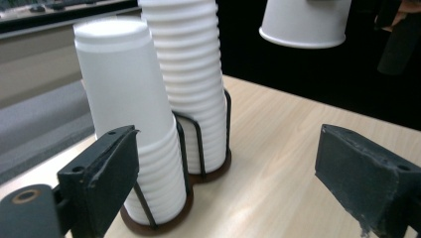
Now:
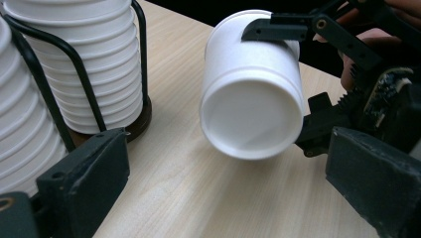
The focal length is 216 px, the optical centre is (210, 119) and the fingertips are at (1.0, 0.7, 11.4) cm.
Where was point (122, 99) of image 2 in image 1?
[216, 149]
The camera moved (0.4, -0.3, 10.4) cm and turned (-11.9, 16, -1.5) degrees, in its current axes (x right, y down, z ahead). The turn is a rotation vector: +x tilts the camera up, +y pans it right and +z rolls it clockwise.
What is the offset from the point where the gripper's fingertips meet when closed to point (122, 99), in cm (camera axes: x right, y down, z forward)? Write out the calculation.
Match in image 1: (216, 149)
Lens distortion: small
Without the rotation = (216, 149) rotated by (11.9, -16, 1.5) degrees = (154, 103)
Parallax in x = 154 - 122 = 32 px
Pixels from centre = 154 - 210 = -56 px
Depth = (focal length * move right - pixels from centre * move ahead) / parallax = (216 * 0.4 - (-56) * 10.4) / 32 = (86.4 - (-582.4)) / 32 = 668.8 / 32 = 20.9 cm
Right of the camera = (x - centre x) * depth / focal length = (122 - 210) * 20.9 / 216 = -8.5 cm
Down from the camera = (y - centre y) * depth / focal length = (99 - 119) * 20.9 / 216 = -1.9 cm
From the fingertips = (right, down, depth) - fingertips = (-8.5, -1.9, 20.9) - (1.0, 0.7, 11.4) = (-9.5, -2.6, 9.5) cm
Would the fingertips close on that exact spot? no
